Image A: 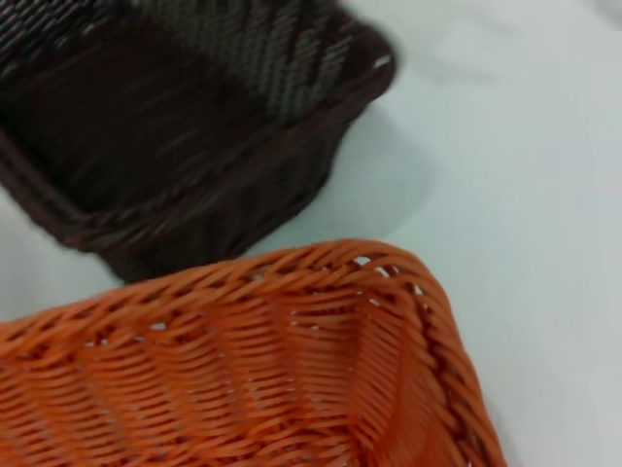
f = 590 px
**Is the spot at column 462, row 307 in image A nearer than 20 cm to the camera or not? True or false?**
false

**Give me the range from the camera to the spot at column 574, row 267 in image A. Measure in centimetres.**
I'd estimate 34.6 cm.

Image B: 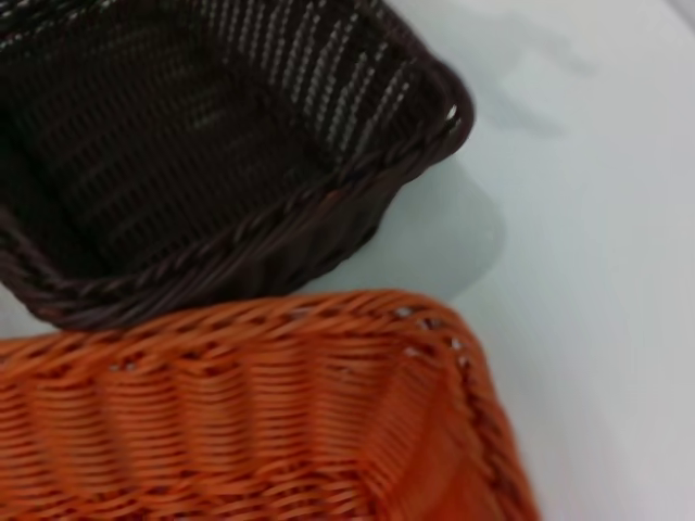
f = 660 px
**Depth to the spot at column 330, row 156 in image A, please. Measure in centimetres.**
Looks like 34.5 cm.

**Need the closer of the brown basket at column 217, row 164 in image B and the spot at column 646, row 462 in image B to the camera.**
The spot at column 646, row 462 in image B is nearer.

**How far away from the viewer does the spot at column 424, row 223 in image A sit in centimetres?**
Its depth is about 36.6 cm.

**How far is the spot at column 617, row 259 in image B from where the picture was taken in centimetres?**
The depth is 36.4 cm.

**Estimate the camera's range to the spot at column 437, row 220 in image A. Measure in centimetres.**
Looks like 36.7 cm.

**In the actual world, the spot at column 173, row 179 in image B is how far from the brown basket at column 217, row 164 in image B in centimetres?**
About 2.7 cm.

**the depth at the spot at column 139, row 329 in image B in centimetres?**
23.9 cm from the camera.

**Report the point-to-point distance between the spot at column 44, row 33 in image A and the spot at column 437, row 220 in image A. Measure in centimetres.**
Roughly 34.1 cm.

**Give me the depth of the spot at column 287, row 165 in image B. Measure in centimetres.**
The camera is 39.3 cm from the spot at column 287, row 165 in image B.

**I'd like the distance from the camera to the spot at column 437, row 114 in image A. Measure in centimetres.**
Roughly 42.1 cm.

